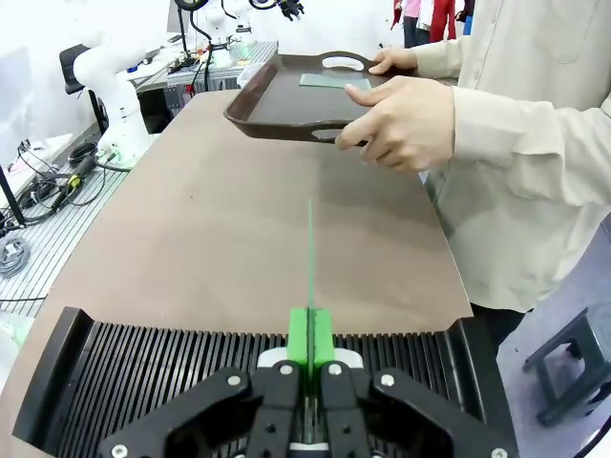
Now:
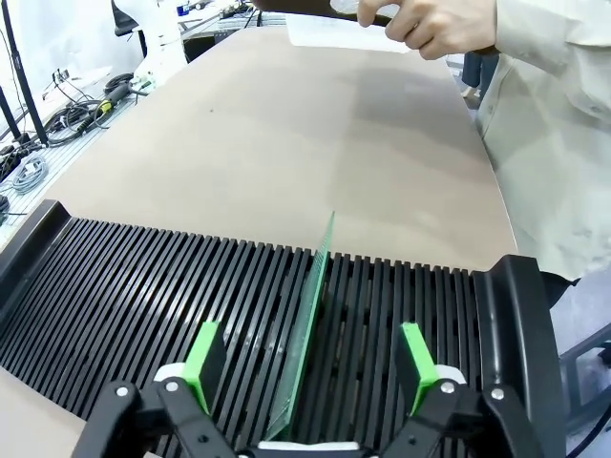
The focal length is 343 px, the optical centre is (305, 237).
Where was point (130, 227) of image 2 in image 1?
[156, 330]
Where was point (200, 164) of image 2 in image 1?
[197, 259]
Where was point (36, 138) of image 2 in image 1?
[11, 216]
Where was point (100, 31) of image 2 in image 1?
[50, 88]
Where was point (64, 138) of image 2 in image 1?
[38, 216]
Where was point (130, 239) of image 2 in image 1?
[160, 340]
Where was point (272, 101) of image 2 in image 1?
[246, 186]
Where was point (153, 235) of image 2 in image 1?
[180, 335]
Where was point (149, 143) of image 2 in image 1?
[142, 237]
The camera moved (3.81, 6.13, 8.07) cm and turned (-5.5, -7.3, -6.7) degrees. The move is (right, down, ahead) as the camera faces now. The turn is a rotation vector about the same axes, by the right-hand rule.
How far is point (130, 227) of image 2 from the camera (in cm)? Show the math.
Same point in image 1: (156, 330)
Lens distortion: too large to triangulate
Depth ≈ 30.2 cm
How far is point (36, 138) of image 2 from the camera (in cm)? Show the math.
Same point in image 1: (11, 216)
Lens distortion: too large to triangulate
Depth ≈ 80.1 cm
